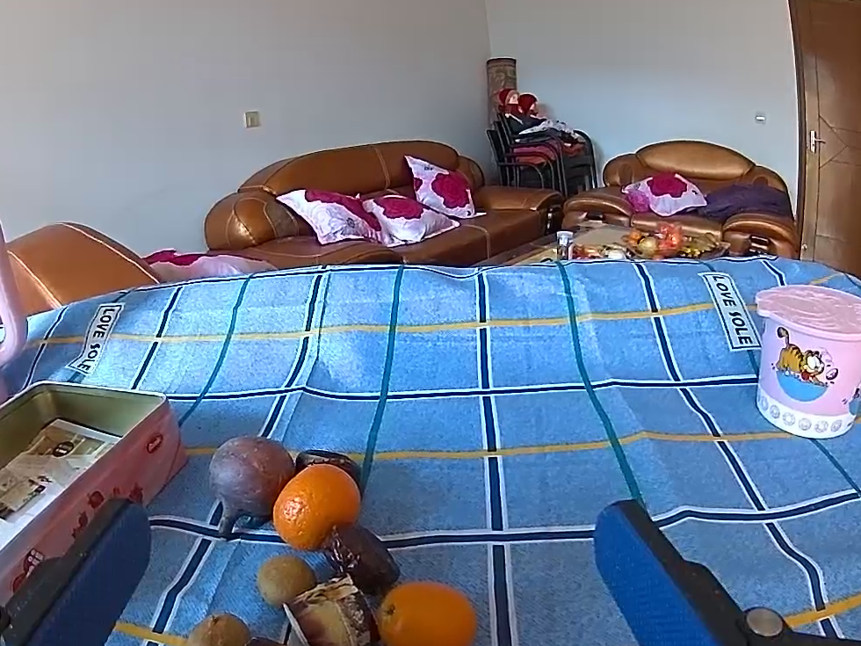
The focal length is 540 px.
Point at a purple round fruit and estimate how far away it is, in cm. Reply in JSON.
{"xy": [251, 475], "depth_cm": 26.7}
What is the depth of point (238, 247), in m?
2.452
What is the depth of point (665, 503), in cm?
24.8
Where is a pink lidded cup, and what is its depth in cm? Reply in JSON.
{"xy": [817, 369], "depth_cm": 25.8}
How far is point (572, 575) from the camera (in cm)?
21.9
